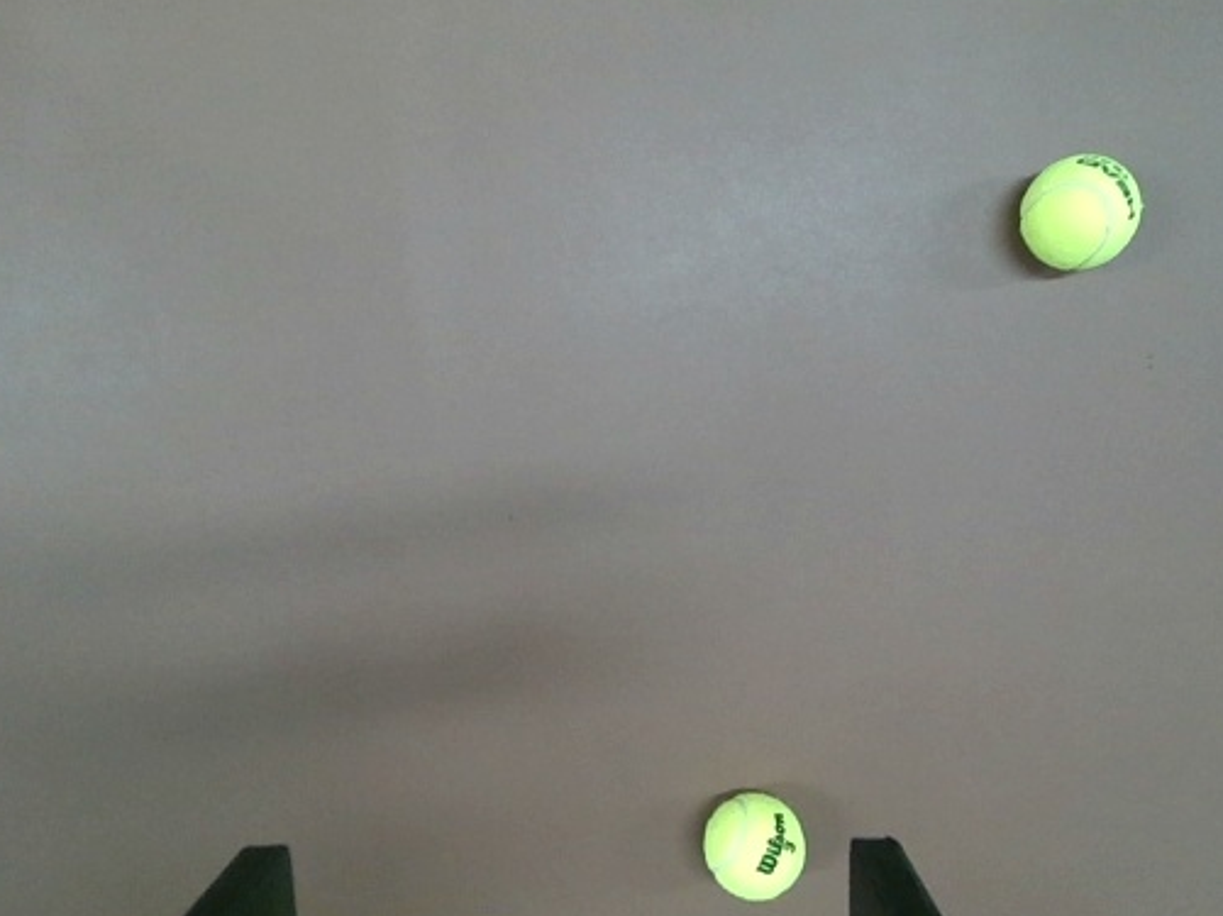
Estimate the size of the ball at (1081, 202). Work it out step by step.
True size ≈ 6.6 cm
Edge pixels: (1081, 155), (1081, 269)
Size in pixels = 269 − 155 = 114 px
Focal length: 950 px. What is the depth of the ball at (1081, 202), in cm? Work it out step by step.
Distance from the camera = focal length × true size / size in pixels = 950 × 6.6 / 114 = 55.0 cm
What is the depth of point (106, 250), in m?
0.60
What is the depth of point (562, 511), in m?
0.63
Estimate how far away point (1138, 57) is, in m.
0.58
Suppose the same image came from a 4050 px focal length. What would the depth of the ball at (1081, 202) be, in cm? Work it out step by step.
Distance from the camera = focal length × true size / size in pixels = 4050 × 6.6 / 114 = 234.5 cm
